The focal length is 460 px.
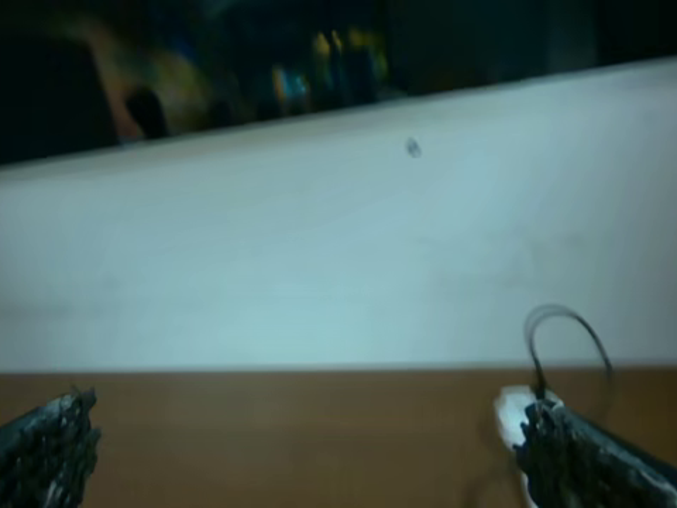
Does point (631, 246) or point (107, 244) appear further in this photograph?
point (107, 244)

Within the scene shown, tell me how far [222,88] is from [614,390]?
0.68m

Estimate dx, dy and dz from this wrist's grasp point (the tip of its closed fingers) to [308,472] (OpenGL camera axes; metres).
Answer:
(-0.030, -0.219, -0.436)

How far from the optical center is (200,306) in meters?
0.76

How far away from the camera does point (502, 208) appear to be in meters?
0.63

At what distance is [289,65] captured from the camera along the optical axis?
2.115 feet

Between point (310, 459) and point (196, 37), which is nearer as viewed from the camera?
point (310, 459)

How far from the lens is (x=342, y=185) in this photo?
2.149 ft

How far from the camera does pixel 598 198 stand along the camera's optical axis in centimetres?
60.5

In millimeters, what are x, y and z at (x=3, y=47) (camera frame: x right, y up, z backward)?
(-552, 341, -717)

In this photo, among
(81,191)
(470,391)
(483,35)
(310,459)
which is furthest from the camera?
(81,191)

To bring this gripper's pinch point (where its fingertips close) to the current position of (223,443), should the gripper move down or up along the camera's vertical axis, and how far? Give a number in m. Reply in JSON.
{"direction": "down", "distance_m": 0.215}

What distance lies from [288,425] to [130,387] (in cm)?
32.1

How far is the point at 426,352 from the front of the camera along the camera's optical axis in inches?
28.08

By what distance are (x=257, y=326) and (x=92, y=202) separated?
340 millimetres

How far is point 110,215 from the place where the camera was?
0.73 m

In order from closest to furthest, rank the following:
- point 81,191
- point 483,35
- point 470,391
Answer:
point 483,35, point 470,391, point 81,191

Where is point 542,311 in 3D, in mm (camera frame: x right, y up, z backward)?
(288, -81, -664)

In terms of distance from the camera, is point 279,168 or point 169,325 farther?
point 169,325

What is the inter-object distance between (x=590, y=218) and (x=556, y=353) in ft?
0.66

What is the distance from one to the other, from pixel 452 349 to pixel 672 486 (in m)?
0.66

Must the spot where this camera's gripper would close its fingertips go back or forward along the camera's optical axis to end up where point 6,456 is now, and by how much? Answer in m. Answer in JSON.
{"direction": "back", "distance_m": 0.029}

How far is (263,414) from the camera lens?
645 mm

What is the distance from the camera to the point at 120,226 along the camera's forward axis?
735 mm

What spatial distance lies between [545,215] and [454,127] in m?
0.17

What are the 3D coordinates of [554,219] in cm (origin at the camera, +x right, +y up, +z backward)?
(28.6, 4.6, -62.2)

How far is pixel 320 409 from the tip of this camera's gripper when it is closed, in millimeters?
576
